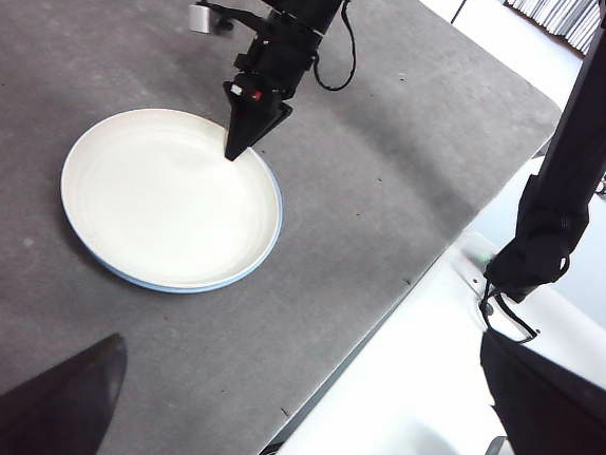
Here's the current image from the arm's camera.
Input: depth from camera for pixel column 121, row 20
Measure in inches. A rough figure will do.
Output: ~27in
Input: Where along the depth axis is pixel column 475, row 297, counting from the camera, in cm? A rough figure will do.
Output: ~58cm
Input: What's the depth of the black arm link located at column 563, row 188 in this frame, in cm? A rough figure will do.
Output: ~50cm
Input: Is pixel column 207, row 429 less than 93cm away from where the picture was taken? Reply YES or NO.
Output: YES
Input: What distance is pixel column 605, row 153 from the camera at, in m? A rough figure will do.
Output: ~0.47m
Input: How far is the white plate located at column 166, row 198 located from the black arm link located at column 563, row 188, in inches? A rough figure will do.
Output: ~17in
